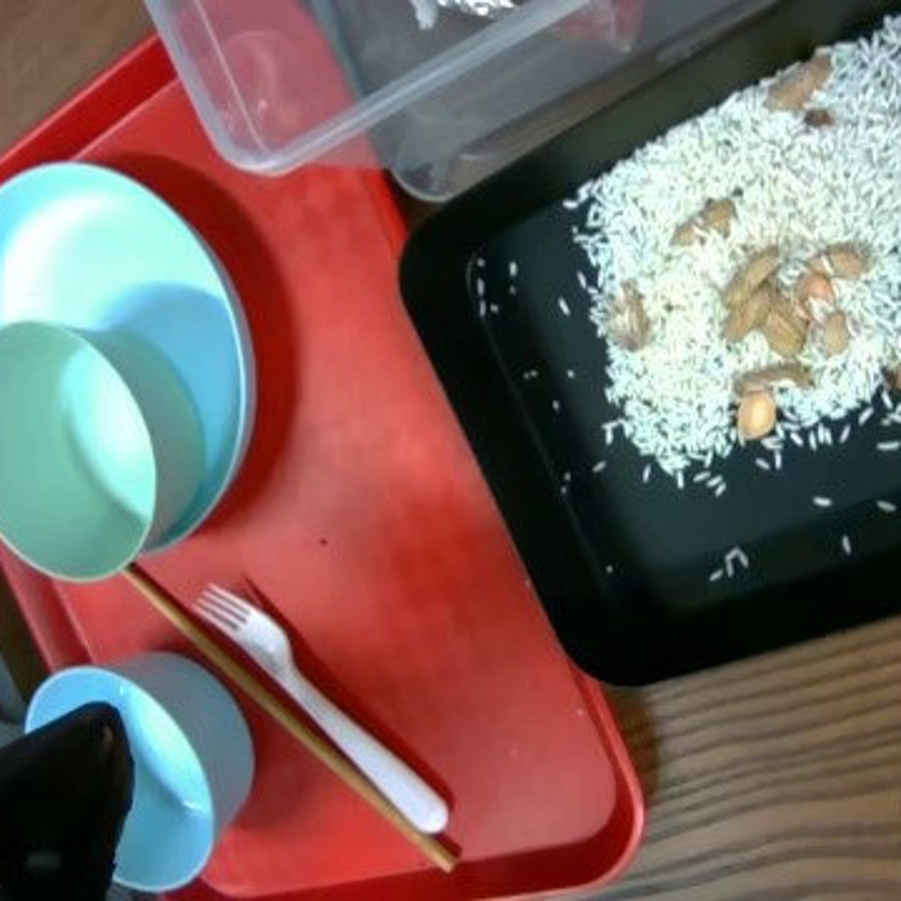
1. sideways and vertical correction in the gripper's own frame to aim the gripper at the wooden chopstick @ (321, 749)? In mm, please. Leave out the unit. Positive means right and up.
[-97, -224]
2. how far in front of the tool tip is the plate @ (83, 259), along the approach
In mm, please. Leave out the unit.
313
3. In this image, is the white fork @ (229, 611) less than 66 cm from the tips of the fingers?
yes
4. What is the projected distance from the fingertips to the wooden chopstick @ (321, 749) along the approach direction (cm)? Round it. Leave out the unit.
22
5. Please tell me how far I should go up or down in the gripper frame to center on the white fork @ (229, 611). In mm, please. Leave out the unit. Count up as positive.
-166
